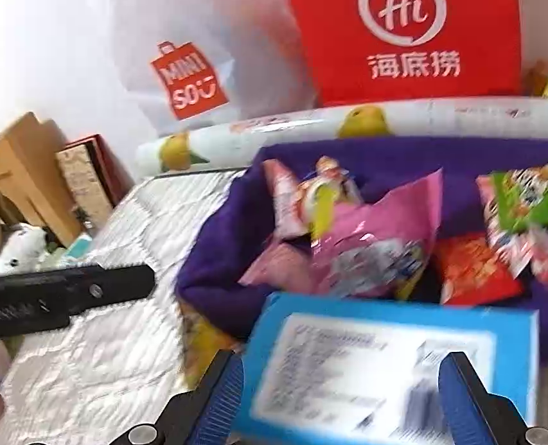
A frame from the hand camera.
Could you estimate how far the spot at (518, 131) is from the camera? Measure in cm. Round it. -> 30 centimeters.
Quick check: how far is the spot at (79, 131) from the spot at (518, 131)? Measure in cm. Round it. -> 87 centimeters.
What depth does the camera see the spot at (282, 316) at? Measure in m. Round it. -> 0.22 meters.
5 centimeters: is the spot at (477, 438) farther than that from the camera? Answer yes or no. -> Yes.
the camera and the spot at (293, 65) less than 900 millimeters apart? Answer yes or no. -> Yes.
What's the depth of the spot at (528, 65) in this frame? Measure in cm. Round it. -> 39 centimeters.
